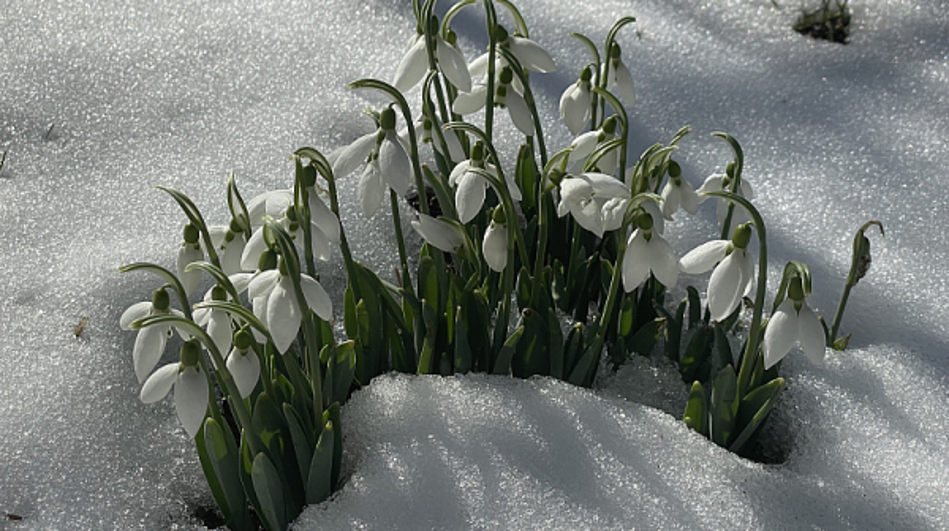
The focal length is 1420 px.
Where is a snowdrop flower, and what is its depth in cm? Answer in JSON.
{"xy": [377, 163], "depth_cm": 42.8}
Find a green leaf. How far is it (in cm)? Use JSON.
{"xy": [723, 406], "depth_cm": 45.2}
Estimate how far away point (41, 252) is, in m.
0.536
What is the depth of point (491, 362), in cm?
48.4
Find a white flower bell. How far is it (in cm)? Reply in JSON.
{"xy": [182, 387], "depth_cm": 37.5}
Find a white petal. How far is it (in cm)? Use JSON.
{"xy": [283, 315], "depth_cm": 38.3}
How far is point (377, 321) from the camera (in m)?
0.468
